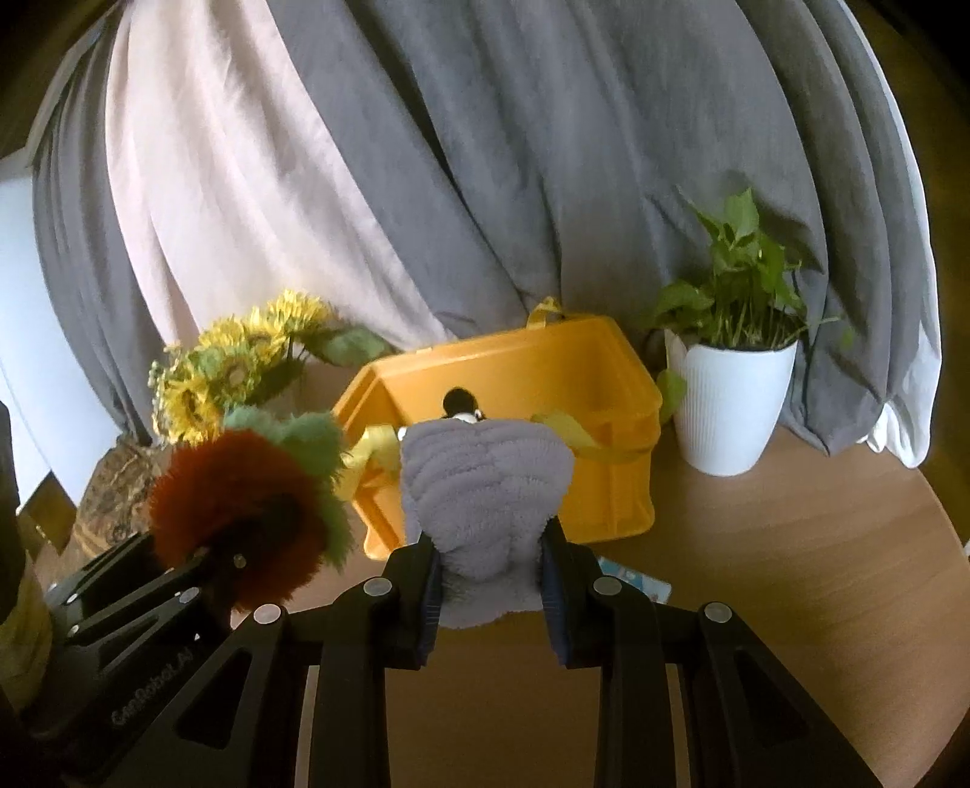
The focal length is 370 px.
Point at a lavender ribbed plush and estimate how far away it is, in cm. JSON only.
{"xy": [485, 485], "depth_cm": 9.6}
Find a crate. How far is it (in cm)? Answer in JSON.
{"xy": [613, 461], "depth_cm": 25.4}
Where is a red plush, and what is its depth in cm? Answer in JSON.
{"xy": [236, 491], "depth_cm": 11.1}
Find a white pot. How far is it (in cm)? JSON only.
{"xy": [728, 413], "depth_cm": 28.6}
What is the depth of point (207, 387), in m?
0.30
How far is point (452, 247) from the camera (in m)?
0.39
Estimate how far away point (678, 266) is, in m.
0.40
